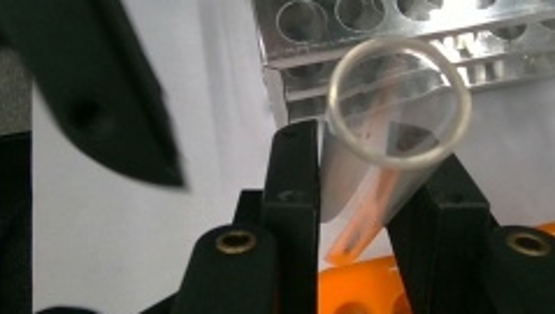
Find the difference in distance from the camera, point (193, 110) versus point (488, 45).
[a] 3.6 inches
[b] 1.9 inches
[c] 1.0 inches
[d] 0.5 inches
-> [b]
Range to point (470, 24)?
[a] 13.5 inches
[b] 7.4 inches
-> [b]
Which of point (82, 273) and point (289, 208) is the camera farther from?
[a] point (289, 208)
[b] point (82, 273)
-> [b]
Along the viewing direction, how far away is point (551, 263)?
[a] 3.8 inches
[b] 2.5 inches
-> [b]
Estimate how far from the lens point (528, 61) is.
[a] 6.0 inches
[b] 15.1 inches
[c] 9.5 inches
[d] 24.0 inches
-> [c]
